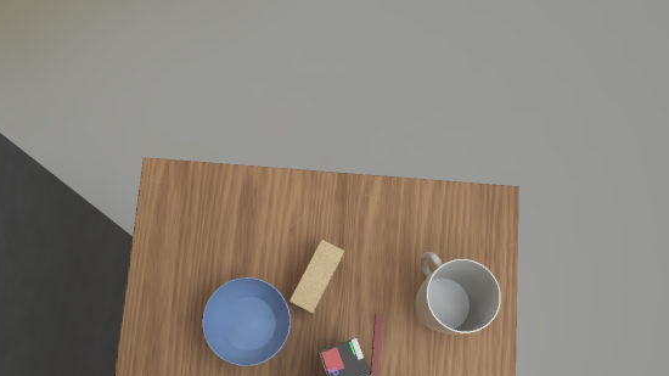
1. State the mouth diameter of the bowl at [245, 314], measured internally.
4.9 inches
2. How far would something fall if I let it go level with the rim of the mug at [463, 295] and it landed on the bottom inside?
5.0 inches
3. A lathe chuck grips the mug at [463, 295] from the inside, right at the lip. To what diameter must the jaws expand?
3.8 inches
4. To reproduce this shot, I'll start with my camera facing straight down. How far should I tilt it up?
16°
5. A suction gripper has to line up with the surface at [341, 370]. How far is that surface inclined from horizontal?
0°
